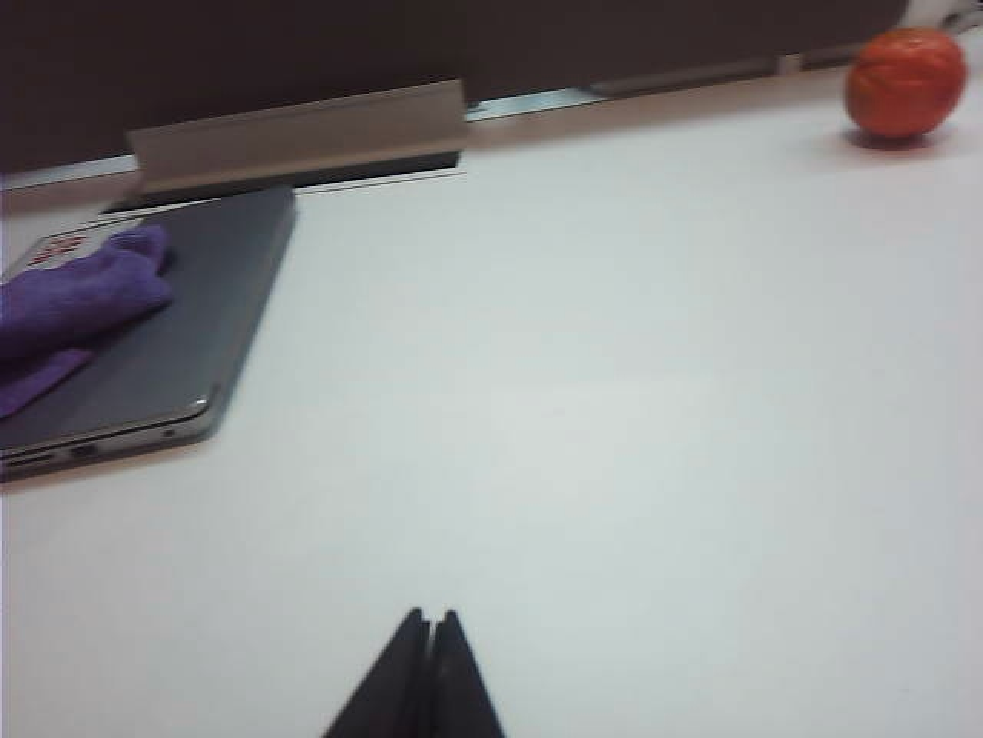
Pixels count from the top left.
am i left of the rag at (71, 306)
No
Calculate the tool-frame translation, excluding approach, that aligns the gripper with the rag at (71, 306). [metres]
Aligning the claw with the rag at (71, 306) in the end effector's frame takes 0.249 metres to the left and 0.103 metres down.
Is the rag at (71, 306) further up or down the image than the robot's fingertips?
In the image, the rag at (71, 306) appears further up.
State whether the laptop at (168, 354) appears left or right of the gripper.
The answer is left.
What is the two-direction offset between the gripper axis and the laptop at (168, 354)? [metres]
The gripper should go 0.186 metres to the left and 0.121 metres down.
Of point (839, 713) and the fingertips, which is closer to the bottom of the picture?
Point (839, 713) is nearer the bottom of the picture than the fingertips.
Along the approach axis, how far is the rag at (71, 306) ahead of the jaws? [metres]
Approximately 0.302 metres.
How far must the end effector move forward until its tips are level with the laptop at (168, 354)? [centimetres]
Estimated 27.9 centimetres.
